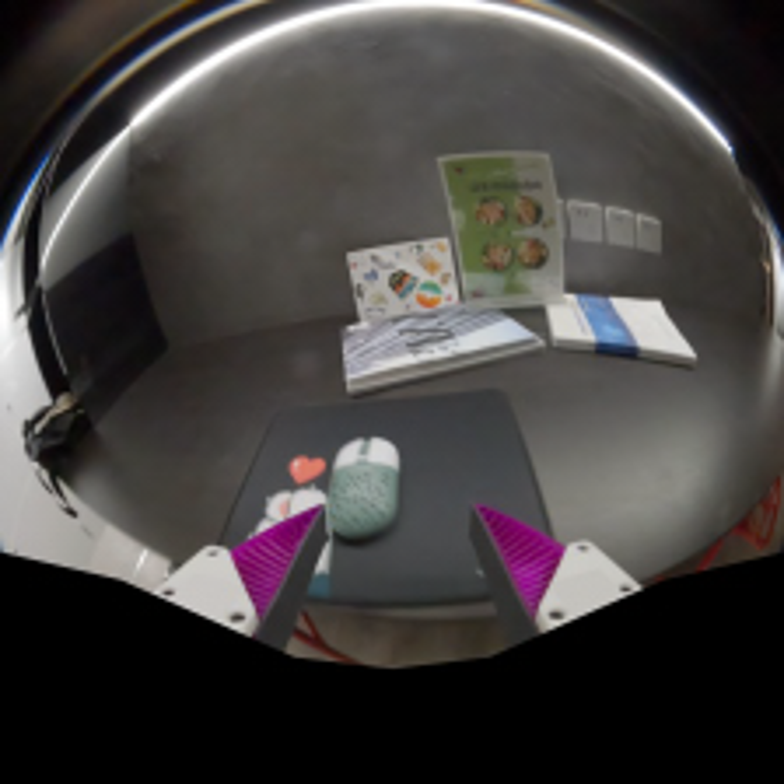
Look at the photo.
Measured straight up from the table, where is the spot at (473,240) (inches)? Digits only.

6.0

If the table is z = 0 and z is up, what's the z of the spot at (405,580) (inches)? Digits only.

0.0

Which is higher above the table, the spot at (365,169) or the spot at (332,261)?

spot at (365,169)

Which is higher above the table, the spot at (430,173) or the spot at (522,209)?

spot at (430,173)

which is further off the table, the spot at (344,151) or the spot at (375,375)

spot at (344,151)

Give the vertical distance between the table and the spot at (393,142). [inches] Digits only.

14.8

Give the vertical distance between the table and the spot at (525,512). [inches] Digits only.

0.0

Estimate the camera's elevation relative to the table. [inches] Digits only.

8.9

